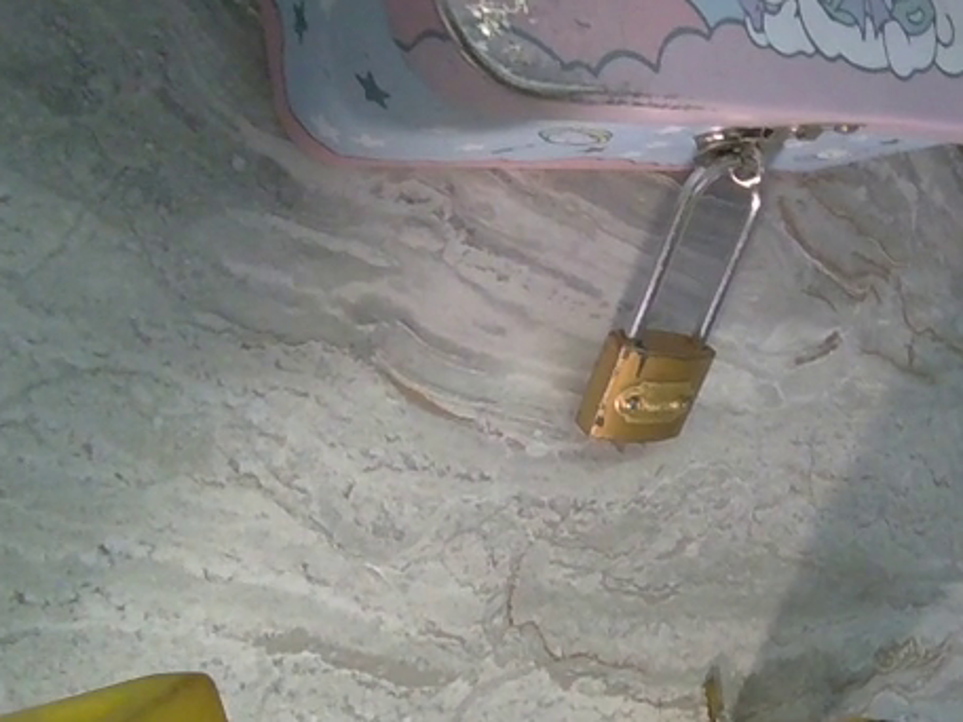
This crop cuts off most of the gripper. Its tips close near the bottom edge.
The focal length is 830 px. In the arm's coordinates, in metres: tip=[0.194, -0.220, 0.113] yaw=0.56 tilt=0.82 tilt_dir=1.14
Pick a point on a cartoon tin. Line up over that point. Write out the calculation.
Cartoon tin: pixel (569, 22)
Going straight down, the gripper lands at: (296, 555)
Gap right in the image ~ 0.011 m
Gap up in the image ~ 0.086 m
Image right, in the arm's axes = (cos(yaw), sin(yaw)) = (cos(0.56), sin(0.56)) = (0.847, 0.531)
Image up, in the arm's axes = (-sin(yaw), cos(yaw)) = (-0.531, 0.847)
Move = gap right * image right + gap up * image up = 0.011 * (0.847, 0.531) + 0.086 * (-0.531, 0.847) = (-0.036, 0.079) m
New position = tip + move = (0.194, -0.220) + (-0.036, 0.079) = (0.158, -0.141) m
Distance to move = sqrt((-0.036)**2 + 0.079**2) = 0.087 m
Lined up to begin with (within 0.02 m)? 0.087 >= 0.02, so no
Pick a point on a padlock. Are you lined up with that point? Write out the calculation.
Padlock: pixel (647, 385)
Going straight down, the gripper lands at: (296, 555)
Gap right in the image ~ 0.078 m
Gap up in the image ~ 0.034 m
Image right, in the arm's axes = (cos(yaw), sin(yaw)) = (cos(0.56), sin(0.56)) = (0.847, 0.531)
Image up, in the arm's axes = (-sin(yaw), cos(yaw)) = (-0.531, 0.847)
Move = gap right * image right + gap up * image up = 0.078 * (0.847, 0.531) + 0.034 * (-0.531, 0.847) = (0.048, 0.070) m
New position = tip + move = (0.194, -0.220) + (0.048, 0.070) = (0.242, -0.150) m
Distance to move = sqrt(0.048**2 + 0.070**2) = 0.085 m
Lined up (within 0.02 m)? 0.085 >= 0.02, so no
